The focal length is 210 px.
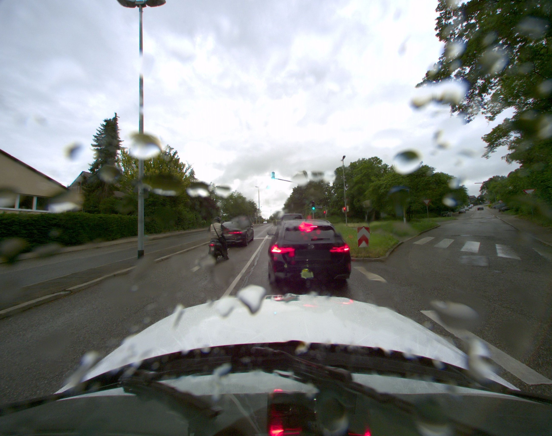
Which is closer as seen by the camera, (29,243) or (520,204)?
(29,243)

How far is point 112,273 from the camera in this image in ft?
19.3

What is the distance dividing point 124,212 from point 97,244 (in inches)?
299

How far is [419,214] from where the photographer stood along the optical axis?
54.1 metres

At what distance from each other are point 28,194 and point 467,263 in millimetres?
31130

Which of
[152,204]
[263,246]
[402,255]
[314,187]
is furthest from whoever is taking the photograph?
[314,187]

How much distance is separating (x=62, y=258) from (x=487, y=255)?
59.4ft

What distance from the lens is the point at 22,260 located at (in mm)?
10037

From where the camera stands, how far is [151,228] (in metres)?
23.3

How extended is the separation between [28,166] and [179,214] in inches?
601

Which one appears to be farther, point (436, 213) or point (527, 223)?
point (436, 213)

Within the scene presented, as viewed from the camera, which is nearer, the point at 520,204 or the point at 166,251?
the point at 166,251

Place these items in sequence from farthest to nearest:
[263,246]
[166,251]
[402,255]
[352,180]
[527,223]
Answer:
1. [352,180]
2. [527,223]
3. [263,246]
4. [166,251]
5. [402,255]

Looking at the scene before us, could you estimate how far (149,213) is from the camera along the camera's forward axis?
2306cm

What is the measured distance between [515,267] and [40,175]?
3257 centimetres

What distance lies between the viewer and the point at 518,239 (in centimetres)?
1059

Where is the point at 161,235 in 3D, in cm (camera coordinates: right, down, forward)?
(-1303, 205, 2273)

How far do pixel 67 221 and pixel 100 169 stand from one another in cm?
1322

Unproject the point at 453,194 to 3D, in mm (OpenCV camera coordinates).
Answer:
(44318, -5643, 52864)

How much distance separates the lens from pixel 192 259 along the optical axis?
325 inches

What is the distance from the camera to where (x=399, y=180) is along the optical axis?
17195 millimetres

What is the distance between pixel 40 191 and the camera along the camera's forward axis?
19.4 meters

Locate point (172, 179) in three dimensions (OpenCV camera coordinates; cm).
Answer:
(-1356, -460, 2602)
